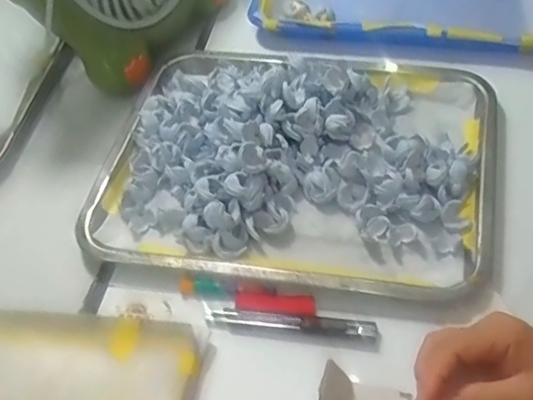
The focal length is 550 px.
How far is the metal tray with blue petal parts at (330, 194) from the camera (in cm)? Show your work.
Edge pixels: (90, 191), (494, 234)
Actual span ~ 36.6 cm
Apparent span = sqrt((494 - 90)**2 + (234 - 191)**2) = 406 px
Distance from the camera = focal length * actual span / apparent span = 550 * 36.6 / 406 = 49.6 cm
